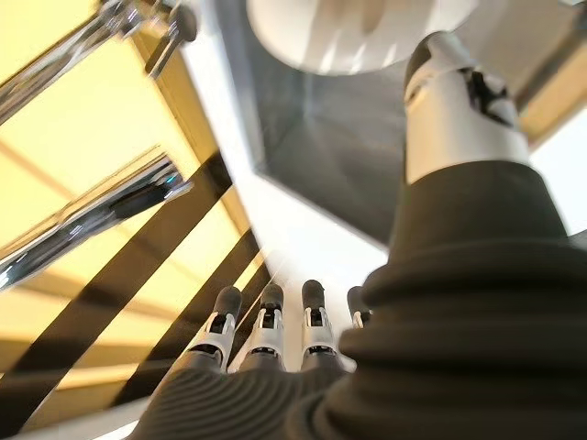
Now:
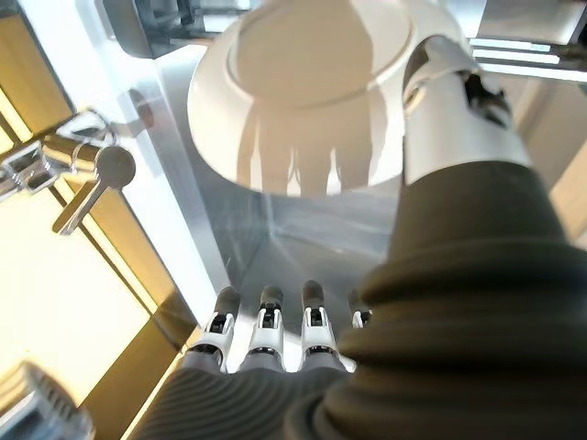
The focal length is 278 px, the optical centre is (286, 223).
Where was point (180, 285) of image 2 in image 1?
[220, 148]
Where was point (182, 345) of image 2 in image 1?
[220, 197]
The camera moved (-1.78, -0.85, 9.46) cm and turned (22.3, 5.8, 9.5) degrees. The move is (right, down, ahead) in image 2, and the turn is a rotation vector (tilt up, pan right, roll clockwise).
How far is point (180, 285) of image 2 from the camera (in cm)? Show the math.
Same point in image 1: (220, 148)
Lens distortion: small
Corrected for the turn = (220, 148) rotated by (-22.3, -5.8, -9.5) degrees = (188, 272)
Disparity in y = 272 - 285 = -13 px
Pixels from centre = 272 - 223 = 49 px
Depth = (focal length * move down - pixels from centre * move ahead) / disparity = (278 * (-0.85) - 49 * 9.46) / (-13) = (-236.3 - 463.54) / (-13) = -699.84 / (-13) = 53.8 cm
